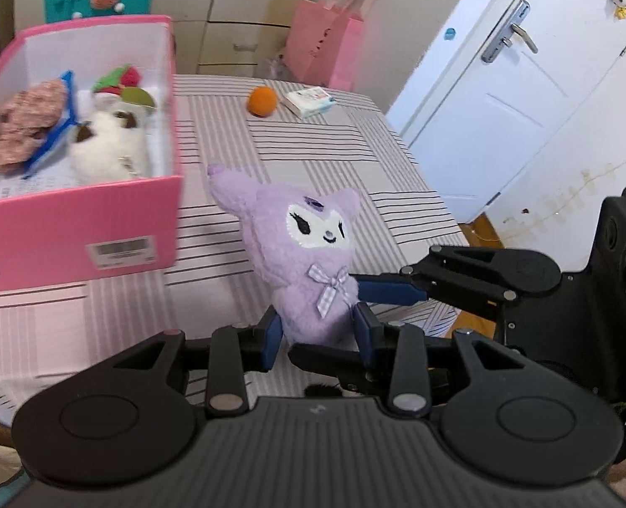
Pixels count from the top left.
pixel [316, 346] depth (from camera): 5.6 inches
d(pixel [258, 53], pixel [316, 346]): 49.6 inches
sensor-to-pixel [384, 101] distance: 28.5 inches
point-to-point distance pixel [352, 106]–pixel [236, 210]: 16.9 inches
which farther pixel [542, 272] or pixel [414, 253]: pixel [414, 253]
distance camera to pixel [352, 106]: 19.6 inches
